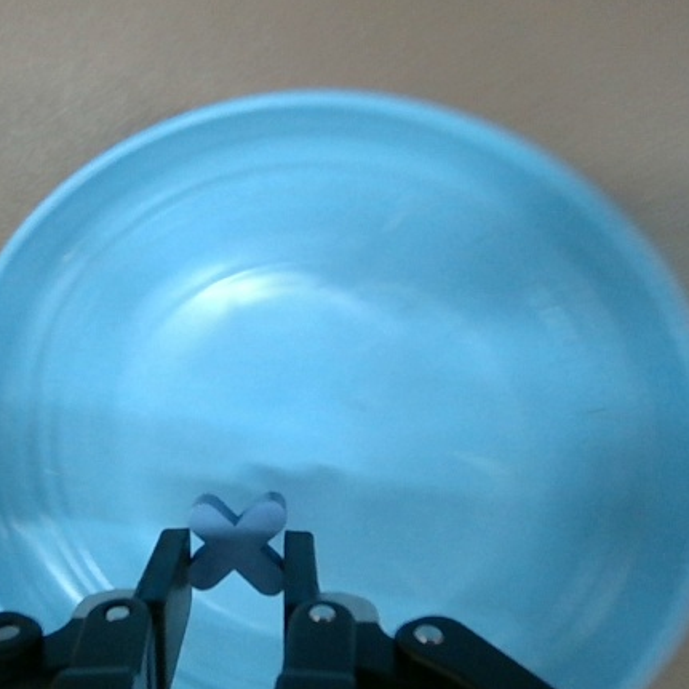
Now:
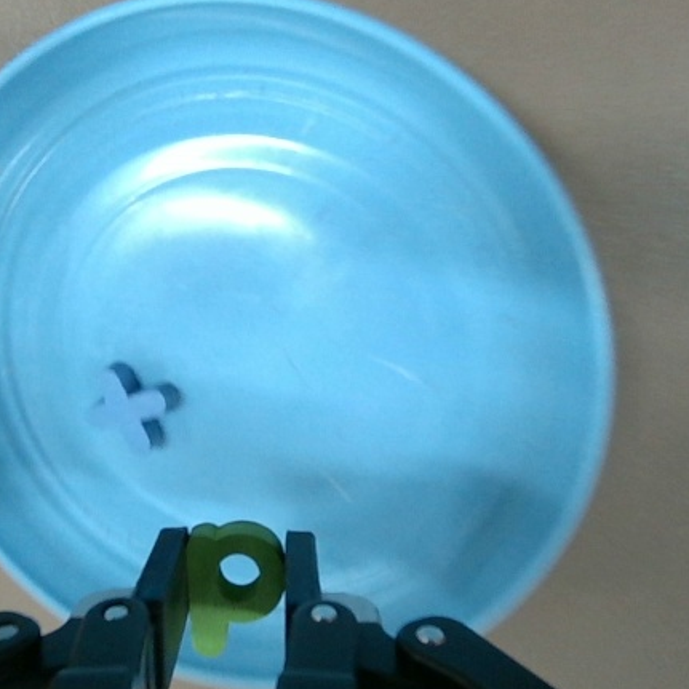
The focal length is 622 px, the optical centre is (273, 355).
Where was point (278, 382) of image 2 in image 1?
[353, 474]
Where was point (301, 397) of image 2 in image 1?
[376, 489]
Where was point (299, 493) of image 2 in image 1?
[371, 588]
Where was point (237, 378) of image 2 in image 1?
[309, 468]
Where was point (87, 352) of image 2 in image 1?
[146, 441]
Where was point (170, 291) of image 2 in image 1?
[241, 379]
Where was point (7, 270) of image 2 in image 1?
[67, 356]
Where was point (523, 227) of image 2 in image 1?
[622, 325]
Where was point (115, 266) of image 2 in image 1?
[184, 352]
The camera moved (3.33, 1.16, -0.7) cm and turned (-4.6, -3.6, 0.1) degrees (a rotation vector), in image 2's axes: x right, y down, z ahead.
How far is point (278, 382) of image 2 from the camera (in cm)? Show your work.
In image 1: (353, 474)
Lens distortion: small
Without the rotation = (353, 474) rotated by (4.6, 3.6, -0.1) degrees = (392, 424)
Parallax in x = 392 - 278 = 114 px
Pixels from centre = 392 - 273 = 119 px
Depth = (focal length · move right - pixels from centre · move ahead) / parallax = (622 · 3.33 - 119 · (-0.7)) / 114 = (2071.26 - (-83.3)) / 114 = 2154.56 / 114 = 18.9 cm
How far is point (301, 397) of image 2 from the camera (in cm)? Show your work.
In image 1: (376, 489)
Lens distortion: small
Without the rotation = (376, 489) rotated by (4.6, 3.6, -0.1) degrees = (415, 439)
Parallax in x = 415 - 301 = 114 px
Pixels from centre = 415 - 273 = 142 px
Depth = (focal length · move right - pixels from centre · move ahead) / parallax = (622 · 3.33 - 142 · (-0.7)) / 114 = (2071.26 - (-99.4)) / 114 = 2170.66 / 114 = 19.0 cm
